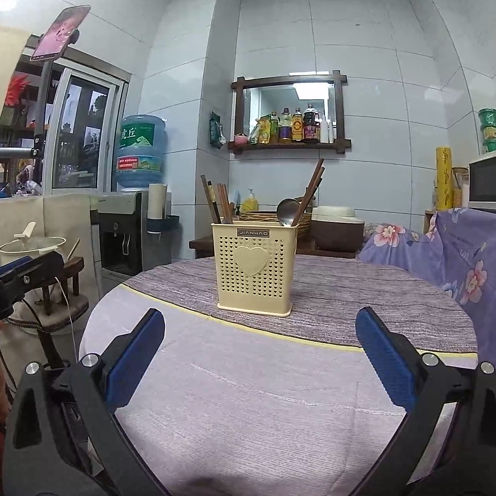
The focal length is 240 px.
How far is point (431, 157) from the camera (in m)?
1.143
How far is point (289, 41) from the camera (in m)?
1.271
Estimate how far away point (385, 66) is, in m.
1.116
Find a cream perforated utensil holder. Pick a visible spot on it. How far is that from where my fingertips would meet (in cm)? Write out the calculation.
Where the fingertips would meet: pixel (262, 307), depth ≈ 12.9 cm
Cream perforated utensil holder: pixel (254, 252), depth ≈ 38.4 cm
Forward = object depth − fingertip depth = 38.4 − 12.9 = 25.5 cm
Right of the fingertips ≈ -1.1 cm
Down from the fingertips ≈ -1.8 cm
Distance = √(forward² + right² + down²) = √(25.5² + (-1.1)² + (-1.8)²) = 25.6 cm
